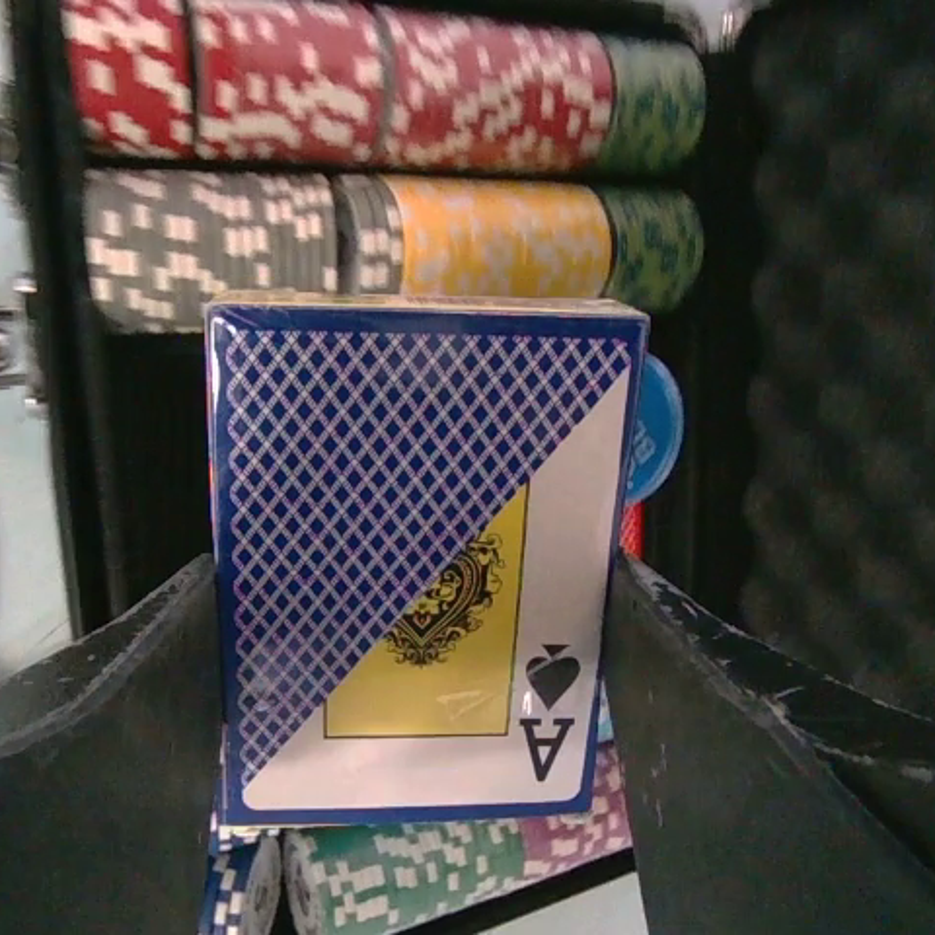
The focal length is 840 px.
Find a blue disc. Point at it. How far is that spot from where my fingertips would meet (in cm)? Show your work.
Where the fingertips would meet: pixel (419, 567), depth ≈ 14.9 cm
Blue disc: pixel (659, 419), depth ≈ 27.6 cm
Ahead = object depth - fingertip depth = 27.6 - 14.9 = 12.7 cm
Right of the fingertips ≈ 7.9 cm
Down from the fingertips ≈ -3.4 cm
Straight-line distance = √(ahead² + right² + down²) = √(12.7² + 7.9² + (-3.4)²) = 15.3 cm
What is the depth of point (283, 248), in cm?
20.7
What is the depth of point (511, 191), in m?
0.239
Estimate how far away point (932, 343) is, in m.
0.226
